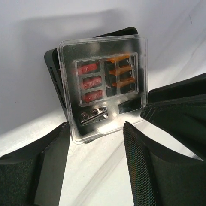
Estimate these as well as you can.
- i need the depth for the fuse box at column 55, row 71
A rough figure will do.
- about 137 millimetres
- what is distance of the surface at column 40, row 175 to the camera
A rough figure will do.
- about 74 millimetres
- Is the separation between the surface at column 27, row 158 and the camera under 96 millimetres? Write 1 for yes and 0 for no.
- 1
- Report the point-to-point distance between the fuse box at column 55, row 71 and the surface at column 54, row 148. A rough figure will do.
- about 67 millimetres
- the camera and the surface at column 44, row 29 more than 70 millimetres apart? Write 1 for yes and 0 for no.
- 1
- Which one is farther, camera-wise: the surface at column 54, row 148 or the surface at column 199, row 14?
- the surface at column 199, row 14
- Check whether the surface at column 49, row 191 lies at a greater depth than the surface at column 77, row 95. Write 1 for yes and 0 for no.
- 0
